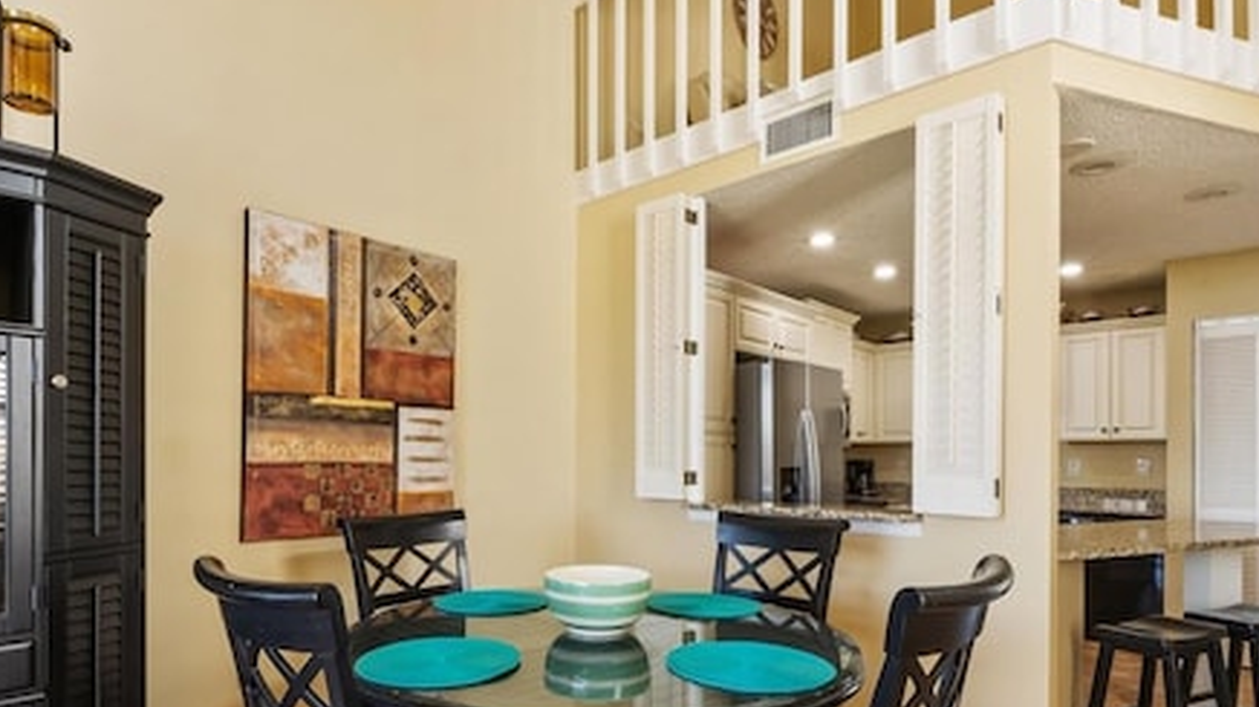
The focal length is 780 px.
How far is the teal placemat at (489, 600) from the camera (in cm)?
230.6
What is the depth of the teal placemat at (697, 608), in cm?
226.2
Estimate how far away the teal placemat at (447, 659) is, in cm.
165.4
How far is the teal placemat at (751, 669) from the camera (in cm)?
161.8
